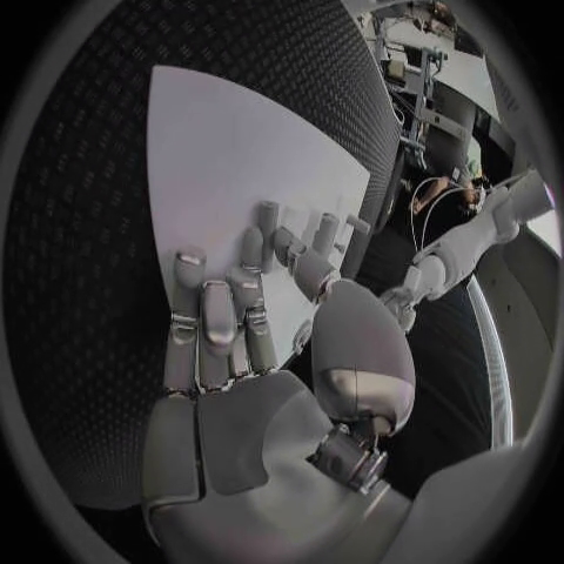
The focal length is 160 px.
How far away from the viewer does the surface at (x=376, y=136) sit?
A) 44.9cm
B) 24.7cm
Answer:
B)
Which of the surface at (x=350, y=150) or the surface at (x=315, y=159) is the shorter distance from the camera?
A) the surface at (x=315, y=159)
B) the surface at (x=350, y=150)
Answer:
A)
At what distance from the camera does the surface at (x=315, y=172) appear?
A) 29.2cm
B) 57.0cm
C) 15.0cm
Answer:
C)
Where along the depth axis is the surface at (x=317, y=131), counting from the camera?
A) 12.6cm
B) 7.6cm
Answer:
A)
The surface at (x=328, y=214) is how far from the camera?
A) 10.8cm
B) 16.8cm
Answer:
B)
